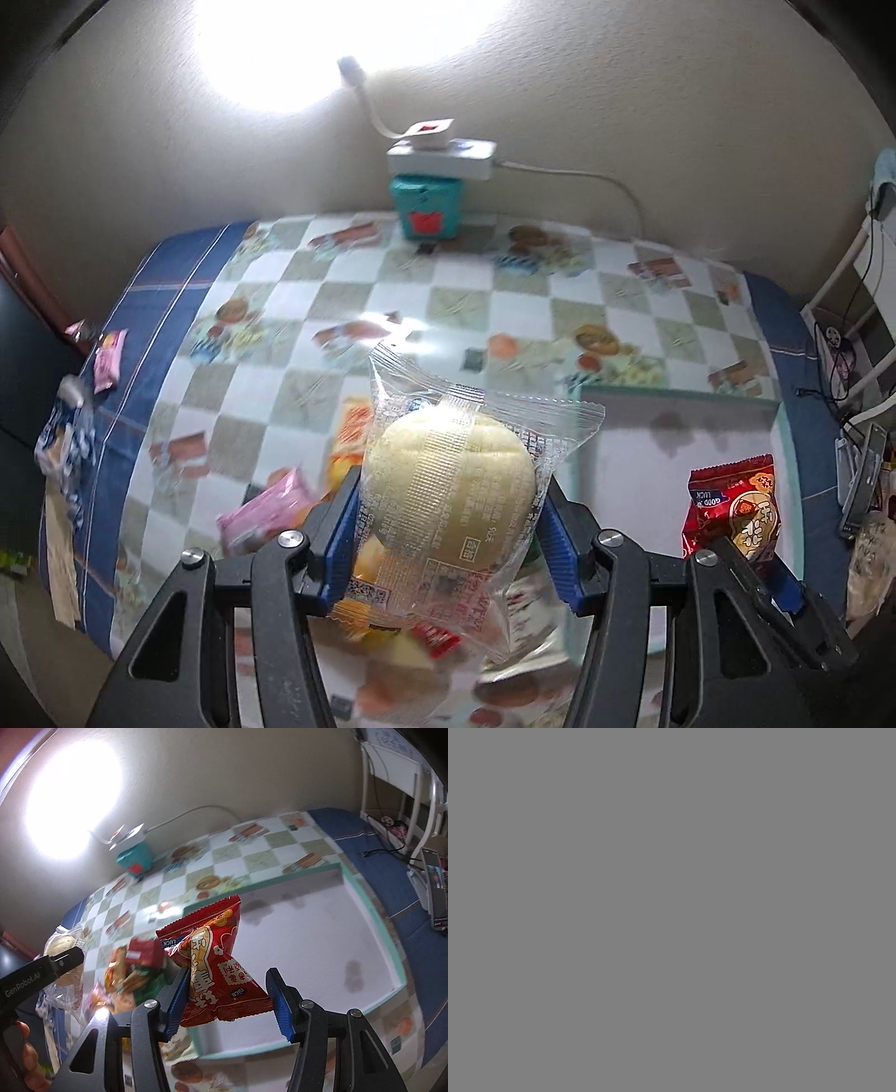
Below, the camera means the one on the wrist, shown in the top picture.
Quick one: depth of the teal box at (429, 207)?
A. 213 millimetres
B. 361 millimetres
C. 126 millimetres
D. 610 millimetres
B. 361 millimetres
Estimate the distance between the camera and point (585, 238).
A. 803 millimetres
B. 409 millimetres
B. 409 millimetres
From the camera's point of view, is point (567, 669) or point (595, 535) farther away?
A. point (567, 669)
B. point (595, 535)
A. point (567, 669)
Please tell me the depth of point (466, 351) as seen from the camera.
A. 330 millimetres
B. 595 millimetres
C. 1073 millimetres
A. 330 millimetres
Say the depth of point (366, 141).
A. 354 millimetres
B. 571 millimetres
A. 354 millimetres
Between point (366, 141) and the teal box at (429, 207), what's the distance?
A. 76 millimetres
B. 136 millimetres
C. 245 millimetres
B. 136 millimetres
